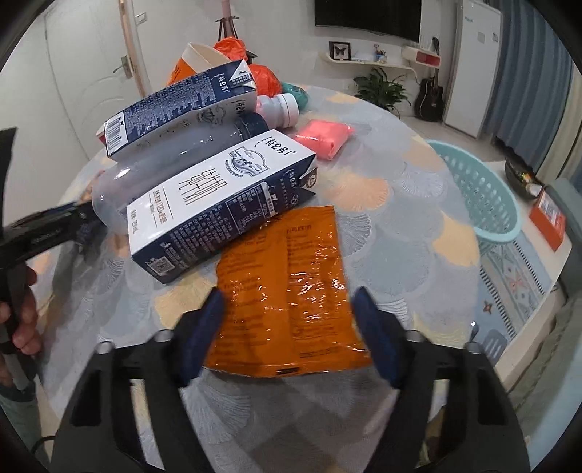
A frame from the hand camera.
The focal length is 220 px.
<question>Does pixel (171, 306) sit beyond the 10 cm mark from the camera? (Y/N)</question>
<answer>Y</answer>
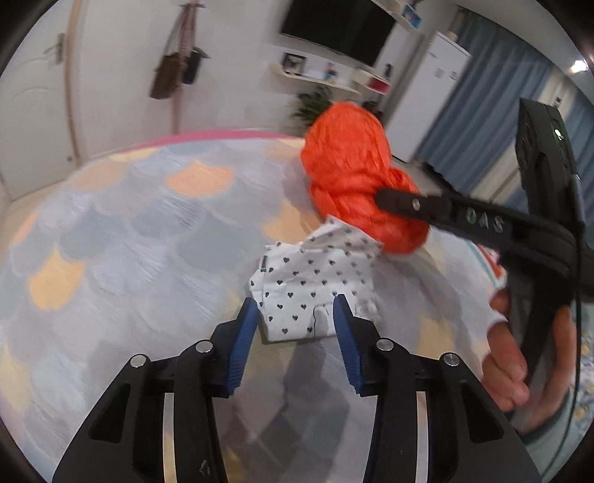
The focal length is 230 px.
<question>Does pixel (326, 185) sit beyond the 40 cm mark from the camera? (Y/N)</question>
<answer>N</answer>
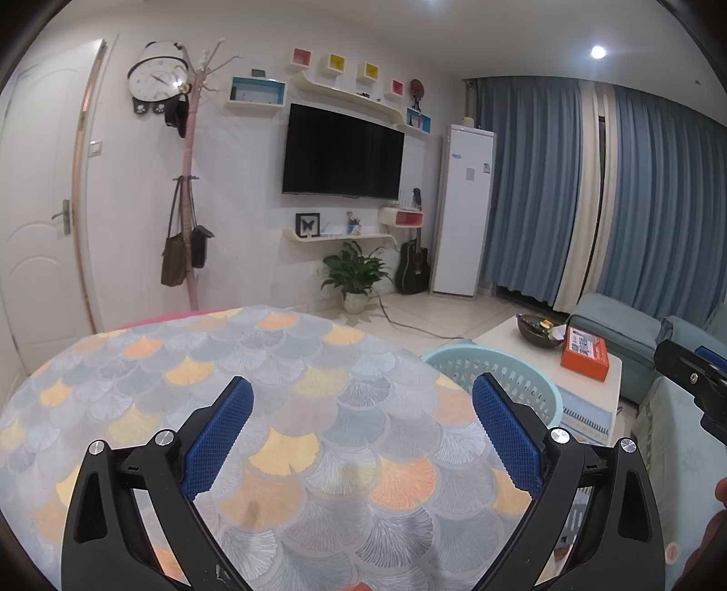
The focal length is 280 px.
<question>Does pixel (370, 198) sit beyond the 470 cm mark from the camera? (Y/N)</question>
<answer>N</answer>
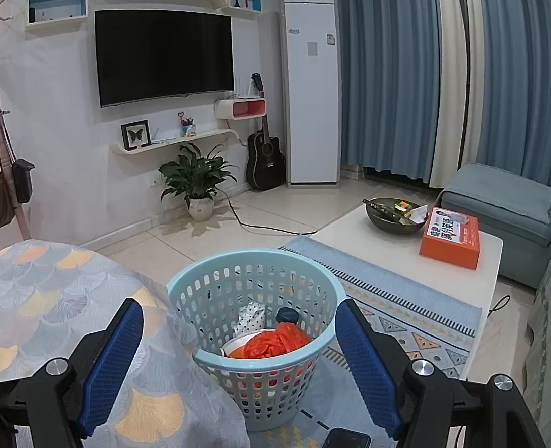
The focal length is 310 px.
<question>Does pixel (465, 69) sit beyond the 110 cm mark from the camera? (Y/N)</question>
<answer>Y</answer>
